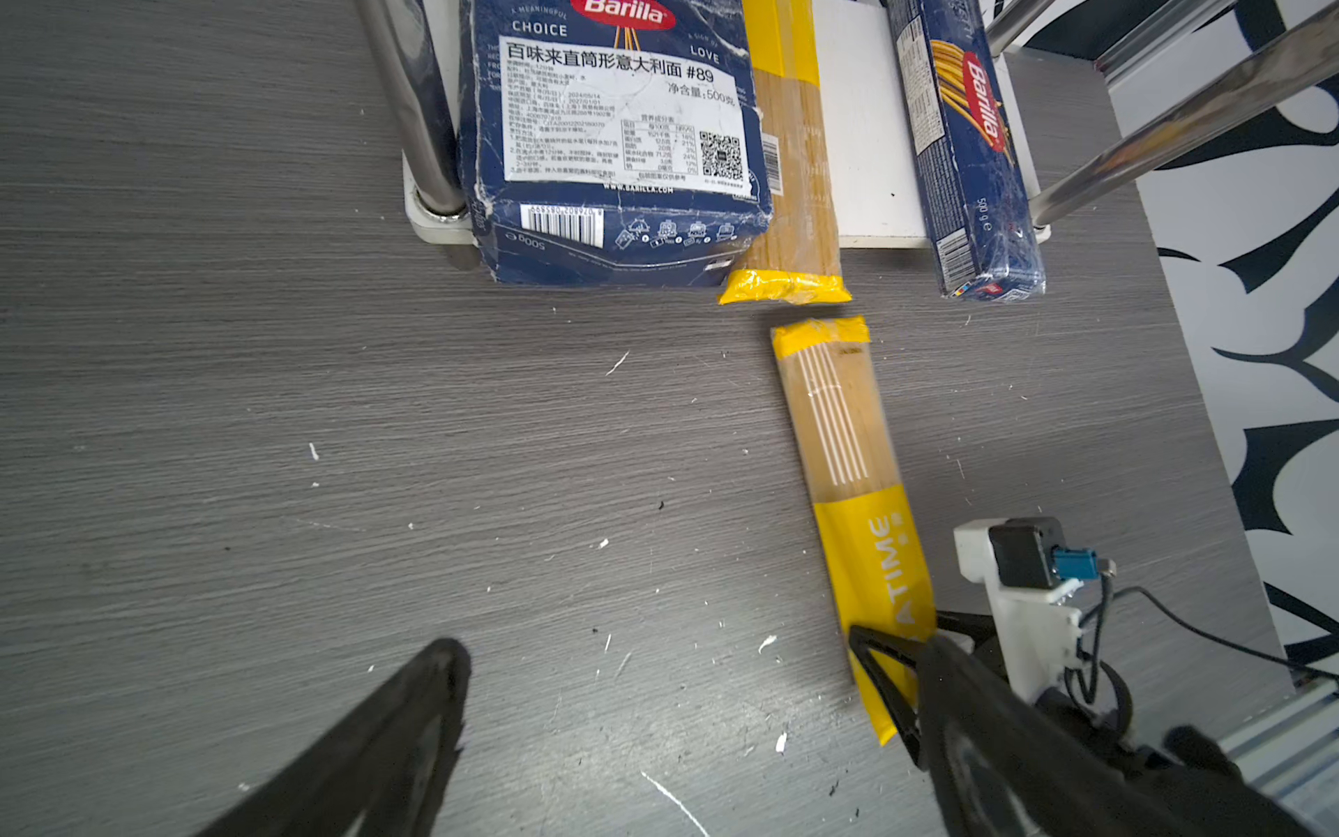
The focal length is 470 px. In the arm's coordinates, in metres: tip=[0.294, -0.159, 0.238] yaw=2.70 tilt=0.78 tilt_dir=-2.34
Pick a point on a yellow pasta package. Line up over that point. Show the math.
Yellow pasta package: pixel (840, 419)
Going straight down, the gripper lands at: (577, 578)
Error right in the picture ≈ 0.175 m
Error up in the picture ≈ 0.100 m
Picture right, in the arm's axes = (cos(yaw), sin(yaw)) = (cos(2.70), sin(2.70)) = (-0.904, 0.427)
Picture up, in the arm's axes = (-sin(yaw), cos(yaw)) = (-0.427, -0.904)
Move = error right * picture right + error up * picture up = 0.175 * (-0.904, 0.427) + 0.100 * (-0.427, -0.904) = (-0.201, -0.016) m
New position = tip + move = (0.294, -0.159) + (-0.201, -0.016) = (0.093, -0.175) m
Length of the move = sqrt((-0.201)^2 + (-0.016)^2) = 0.202 m
Lined up already (within 0.02 m)? 0.202 >= 0.02, so no
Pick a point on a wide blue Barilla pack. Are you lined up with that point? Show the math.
Wide blue Barilla pack: pixel (616, 145)
Going straight down, the gripper lands at: (577, 578)
Error right in the picture ≈ -0.006 m (as if seen from straight overhead; perspective puts the point's pixel right of the landing spot)
Error up in the picture ≈ 0.188 m
Picture right, in the arm's axes = (cos(yaw), sin(yaw)) = (cos(2.70), sin(2.70)) = (-0.904, 0.427)
Picture up, in the arm's axes = (-sin(yaw), cos(yaw)) = (-0.427, -0.904)
Move = error right * picture right + error up * picture up = -0.006 * (-0.904, 0.427) + 0.188 * (-0.427, -0.904) = (-0.075, -0.173) m
New position = tip + move = (0.294, -0.159) + (-0.075, -0.173) = (0.219, -0.332) m
Length of the move = sqrt((-0.075)^2 + (-0.173)^2) = 0.189 m
Lined up (within 0.02 m)? 0.189 >= 0.02, so no
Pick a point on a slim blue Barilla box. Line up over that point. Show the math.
Slim blue Barilla box: pixel (962, 145)
Going straight down, the gripper lands at: (577, 578)
Error right in the picture ≈ 0.254 m
Error up in the picture ≈ 0.286 m
Picture right, in the arm's axes = (cos(yaw), sin(yaw)) = (cos(2.70), sin(2.70)) = (-0.904, 0.427)
Picture up, in the arm's axes = (-sin(yaw), cos(yaw)) = (-0.427, -0.904)
Move = error right * picture right + error up * picture up = 0.254 * (-0.904, 0.427) + 0.286 * (-0.427, -0.904) = (-0.352, -0.150) m
New position = tip + move = (0.294, -0.159) + (-0.352, -0.150) = (-0.058, -0.309) m
Length of the move = sqrt((-0.352)^2 + (-0.150)^2) = 0.383 m
Lined up already (within 0.02 m)? 0.383 >= 0.02, so no
